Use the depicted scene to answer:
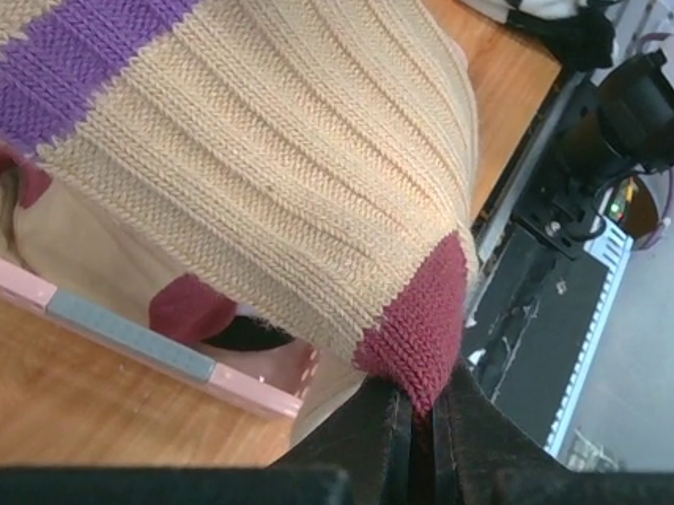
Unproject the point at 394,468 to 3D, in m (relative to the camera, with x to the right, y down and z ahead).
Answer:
(0.007, 0.024, 0.076)

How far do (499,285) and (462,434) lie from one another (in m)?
0.455

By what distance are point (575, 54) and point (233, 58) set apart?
2.002ft

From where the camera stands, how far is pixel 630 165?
1.771 feet

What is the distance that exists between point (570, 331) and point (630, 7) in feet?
1.406

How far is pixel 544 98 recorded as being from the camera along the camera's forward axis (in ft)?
2.057

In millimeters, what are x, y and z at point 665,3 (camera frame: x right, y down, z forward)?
(394, -300, 771)

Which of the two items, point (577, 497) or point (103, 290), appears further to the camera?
point (103, 290)

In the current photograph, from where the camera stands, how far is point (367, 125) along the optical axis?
115 millimetres

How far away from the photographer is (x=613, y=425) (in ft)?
1.692

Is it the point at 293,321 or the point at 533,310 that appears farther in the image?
the point at 533,310

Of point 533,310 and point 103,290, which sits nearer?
point 103,290

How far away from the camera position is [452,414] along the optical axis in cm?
9.5

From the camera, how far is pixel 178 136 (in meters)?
0.104

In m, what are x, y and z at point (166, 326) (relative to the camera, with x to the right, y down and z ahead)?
(-0.088, 0.039, 0.372)

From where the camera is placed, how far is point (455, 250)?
4.69 inches

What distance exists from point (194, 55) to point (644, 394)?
53.8 centimetres

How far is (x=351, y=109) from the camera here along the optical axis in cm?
11.4

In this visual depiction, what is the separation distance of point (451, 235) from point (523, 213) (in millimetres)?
460

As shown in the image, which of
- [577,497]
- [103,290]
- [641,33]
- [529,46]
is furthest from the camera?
[641,33]

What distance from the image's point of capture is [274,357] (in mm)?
422

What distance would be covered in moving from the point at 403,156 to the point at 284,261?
2.8 cm

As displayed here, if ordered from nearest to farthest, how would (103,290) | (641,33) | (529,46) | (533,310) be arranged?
(103,290)
(533,310)
(529,46)
(641,33)
